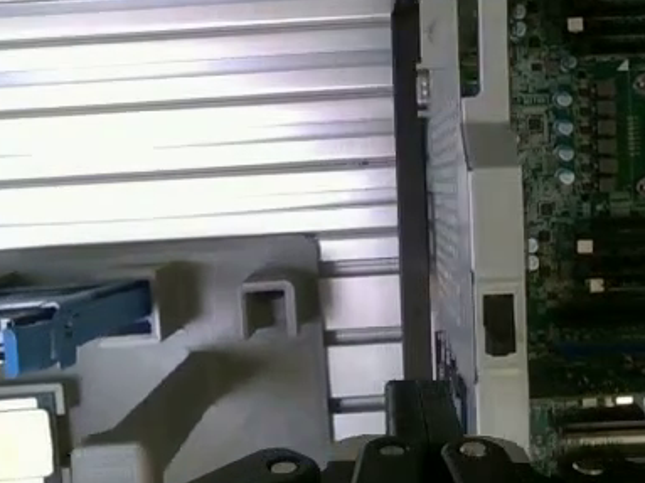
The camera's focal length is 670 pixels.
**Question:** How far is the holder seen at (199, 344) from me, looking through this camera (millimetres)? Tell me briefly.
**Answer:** The holder seen at (199, 344) is at a depth of 386 millimetres.

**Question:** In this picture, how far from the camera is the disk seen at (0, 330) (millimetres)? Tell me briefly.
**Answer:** The disk seen at (0, 330) appears at a camera distance of 236 millimetres.

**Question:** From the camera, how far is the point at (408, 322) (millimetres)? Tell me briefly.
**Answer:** Looking through the camera, the point at (408, 322) is about 364 millimetres away.

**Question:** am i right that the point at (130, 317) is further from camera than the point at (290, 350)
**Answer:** no

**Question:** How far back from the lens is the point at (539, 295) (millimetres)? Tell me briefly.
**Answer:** The distance from the camera to the point at (539, 295) is 355 millimetres.

